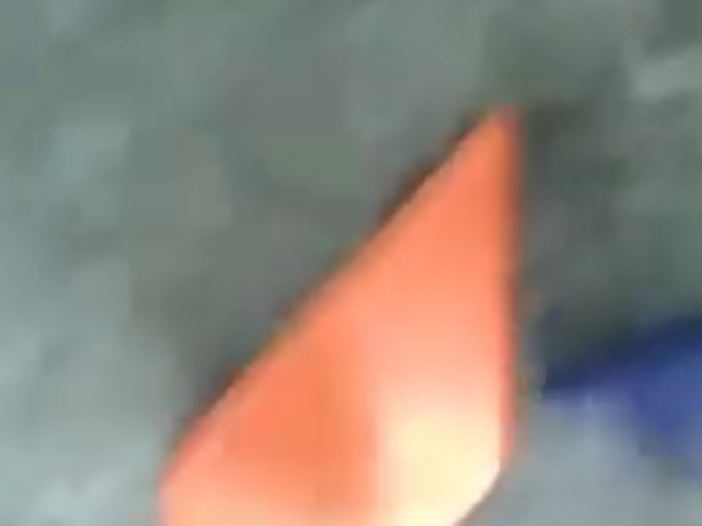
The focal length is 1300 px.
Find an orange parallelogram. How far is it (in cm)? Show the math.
Pixel: (362, 434)
Edges: (275, 339), (460, 517)
Apparent size = sqrt((460 - 275)**2 + (517 - 339)**2) = 257 px
Physical size ~ 2.7 cm
Distance = focal length * physical size / apparent size = 1300 * 2.7 / 257 = 13.7 cm
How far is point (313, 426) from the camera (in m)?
0.132
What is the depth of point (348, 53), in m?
0.120
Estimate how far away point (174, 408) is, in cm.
13.4
